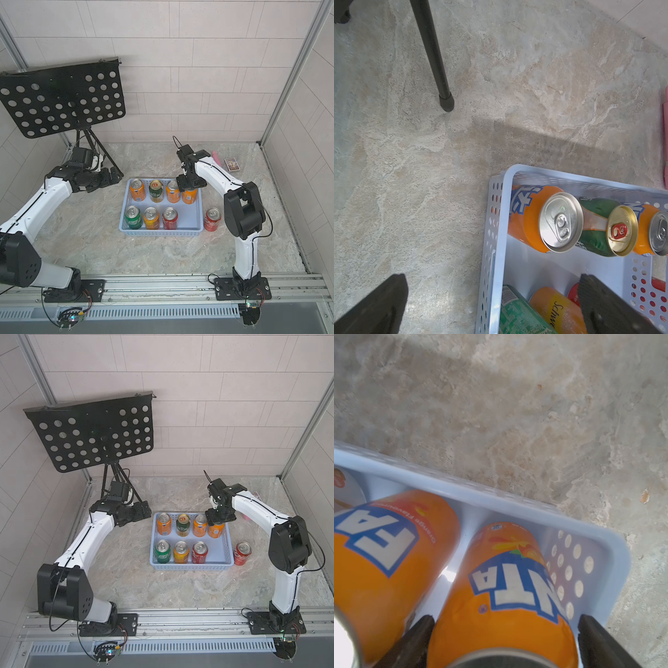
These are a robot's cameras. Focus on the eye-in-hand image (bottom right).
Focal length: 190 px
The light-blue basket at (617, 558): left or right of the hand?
right
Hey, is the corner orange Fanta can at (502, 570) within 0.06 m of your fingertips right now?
Yes
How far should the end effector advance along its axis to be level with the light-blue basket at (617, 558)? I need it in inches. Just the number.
0.4
